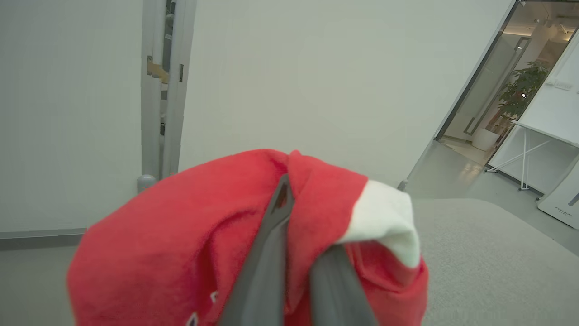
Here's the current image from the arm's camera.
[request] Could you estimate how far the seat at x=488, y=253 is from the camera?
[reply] Around 36.0cm.
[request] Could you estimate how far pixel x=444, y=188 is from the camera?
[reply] Around 181.8cm.
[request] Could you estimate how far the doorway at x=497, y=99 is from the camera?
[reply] Around 340.1cm.
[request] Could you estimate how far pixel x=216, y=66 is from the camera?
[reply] Around 44.5cm.
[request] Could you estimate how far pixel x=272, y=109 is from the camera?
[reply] Around 54.2cm.
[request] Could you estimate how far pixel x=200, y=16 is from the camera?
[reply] Around 39.3cm.
